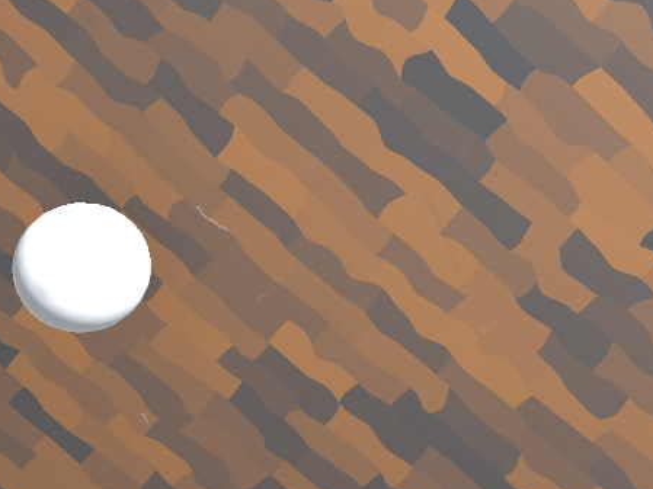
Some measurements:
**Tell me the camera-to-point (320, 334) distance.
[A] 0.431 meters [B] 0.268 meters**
B

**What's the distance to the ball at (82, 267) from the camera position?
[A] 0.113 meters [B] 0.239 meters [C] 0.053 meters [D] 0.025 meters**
B

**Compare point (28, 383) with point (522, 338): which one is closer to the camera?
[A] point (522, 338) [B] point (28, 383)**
A

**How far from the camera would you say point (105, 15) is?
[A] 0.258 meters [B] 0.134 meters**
A

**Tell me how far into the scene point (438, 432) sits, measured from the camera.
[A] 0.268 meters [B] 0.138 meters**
A

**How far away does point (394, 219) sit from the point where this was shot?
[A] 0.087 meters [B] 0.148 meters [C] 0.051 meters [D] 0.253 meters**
D

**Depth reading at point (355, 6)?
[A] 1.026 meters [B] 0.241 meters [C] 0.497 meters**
B

